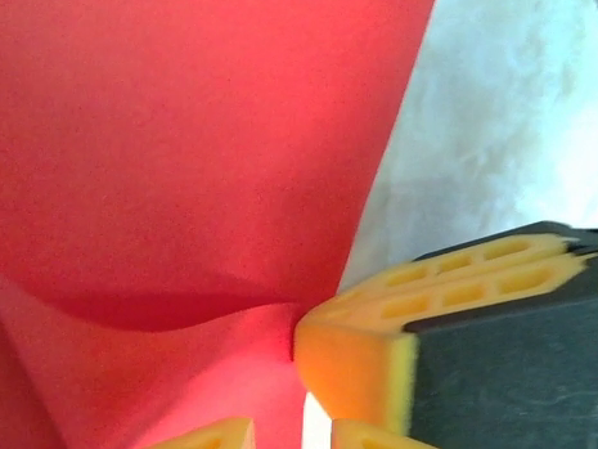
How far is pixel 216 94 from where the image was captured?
0.313 ft

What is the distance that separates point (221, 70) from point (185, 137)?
14 mm

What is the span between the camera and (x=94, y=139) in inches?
3.22

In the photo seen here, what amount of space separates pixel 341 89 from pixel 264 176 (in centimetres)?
2.8

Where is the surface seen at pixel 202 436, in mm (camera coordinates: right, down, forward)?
(-16, 34, 80)

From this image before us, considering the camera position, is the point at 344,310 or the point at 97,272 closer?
the point at 97,272

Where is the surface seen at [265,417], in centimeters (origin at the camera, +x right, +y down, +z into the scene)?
(-0.8, 4.6, 11.9)

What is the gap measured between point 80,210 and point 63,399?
33 mm

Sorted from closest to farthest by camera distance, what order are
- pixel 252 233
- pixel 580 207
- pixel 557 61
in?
pixel 252 233, pixel 557 61, pixel 580 207

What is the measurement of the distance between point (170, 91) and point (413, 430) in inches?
2.79

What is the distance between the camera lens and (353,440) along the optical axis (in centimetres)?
7.8

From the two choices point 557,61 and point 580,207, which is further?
point 580,207

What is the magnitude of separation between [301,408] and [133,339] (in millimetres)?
54

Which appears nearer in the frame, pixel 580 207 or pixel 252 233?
pixel 252 233

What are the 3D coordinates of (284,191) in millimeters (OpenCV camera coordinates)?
(-3, -7, 111)

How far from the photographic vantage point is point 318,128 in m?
0.114

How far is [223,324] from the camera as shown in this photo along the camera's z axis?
0.345 feet

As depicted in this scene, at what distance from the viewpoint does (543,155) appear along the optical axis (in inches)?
7.71

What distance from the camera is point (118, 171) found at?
0.085m

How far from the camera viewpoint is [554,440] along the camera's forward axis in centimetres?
7.8

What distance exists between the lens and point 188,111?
92mm

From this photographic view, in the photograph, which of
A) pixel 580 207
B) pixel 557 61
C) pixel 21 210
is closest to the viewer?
pixel 21 210
